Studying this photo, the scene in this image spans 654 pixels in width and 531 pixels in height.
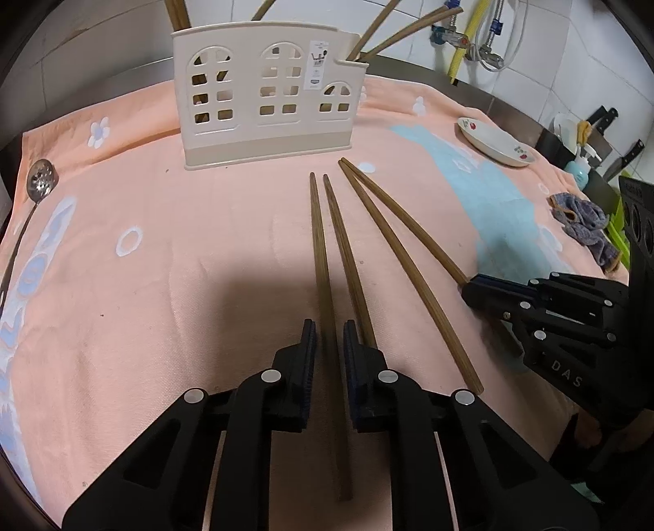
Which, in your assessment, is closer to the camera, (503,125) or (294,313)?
(294,313)

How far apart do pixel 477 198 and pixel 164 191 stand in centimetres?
33.2

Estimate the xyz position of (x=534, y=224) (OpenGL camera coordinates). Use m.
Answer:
(0.275, 0.054, -0.251)

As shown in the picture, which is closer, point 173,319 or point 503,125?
point 173,319

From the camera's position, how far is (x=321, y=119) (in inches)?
9.03

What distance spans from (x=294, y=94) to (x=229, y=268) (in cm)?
17.0

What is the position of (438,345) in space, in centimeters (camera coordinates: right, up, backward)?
(6.4, -4.8, -13.2)

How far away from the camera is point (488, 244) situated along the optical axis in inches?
7.93

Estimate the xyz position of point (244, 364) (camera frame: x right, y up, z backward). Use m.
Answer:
(-0.041, -0.049, -0.112)

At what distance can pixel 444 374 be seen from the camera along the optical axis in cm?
12.1

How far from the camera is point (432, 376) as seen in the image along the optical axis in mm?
119

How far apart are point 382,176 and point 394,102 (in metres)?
0.26

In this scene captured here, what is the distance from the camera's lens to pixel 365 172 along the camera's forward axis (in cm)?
24.2

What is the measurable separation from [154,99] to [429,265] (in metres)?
0.38

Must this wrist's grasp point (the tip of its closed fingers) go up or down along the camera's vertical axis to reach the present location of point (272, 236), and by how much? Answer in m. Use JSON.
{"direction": "up", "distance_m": 0.053}

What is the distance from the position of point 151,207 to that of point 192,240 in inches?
2.65

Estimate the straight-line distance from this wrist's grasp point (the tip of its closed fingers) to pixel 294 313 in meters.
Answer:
0.02

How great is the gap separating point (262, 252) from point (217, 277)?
0.03 metres

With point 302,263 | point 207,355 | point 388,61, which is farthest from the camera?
point 388,61

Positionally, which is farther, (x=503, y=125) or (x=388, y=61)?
(x=503, y=125)

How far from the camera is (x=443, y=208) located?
0.22 meters

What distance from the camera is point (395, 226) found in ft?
0.63

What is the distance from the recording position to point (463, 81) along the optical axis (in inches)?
16.33

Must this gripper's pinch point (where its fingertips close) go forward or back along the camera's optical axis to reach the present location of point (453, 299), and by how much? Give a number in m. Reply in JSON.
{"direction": "forward", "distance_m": 0.024}

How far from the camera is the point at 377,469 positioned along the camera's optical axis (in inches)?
3.38

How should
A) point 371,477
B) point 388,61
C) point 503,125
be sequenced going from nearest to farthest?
point 371,477 → point 388,61 → point 503,125

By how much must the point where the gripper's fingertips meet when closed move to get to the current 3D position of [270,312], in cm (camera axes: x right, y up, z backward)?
(-3.2, 0.9, -0.1)
